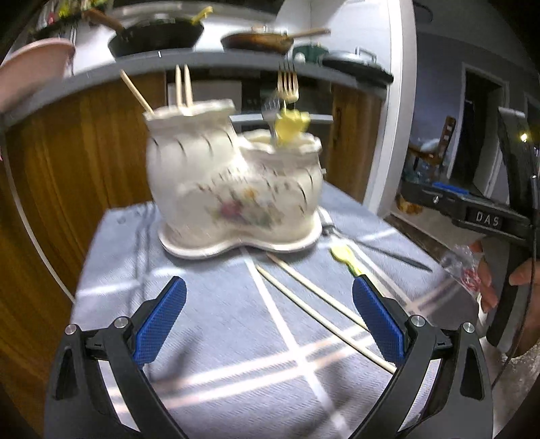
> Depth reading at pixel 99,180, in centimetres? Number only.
37.2
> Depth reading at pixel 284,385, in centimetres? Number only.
11.3
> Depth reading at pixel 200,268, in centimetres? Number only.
20.8
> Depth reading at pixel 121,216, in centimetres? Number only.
28.4
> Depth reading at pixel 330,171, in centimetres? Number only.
86.6
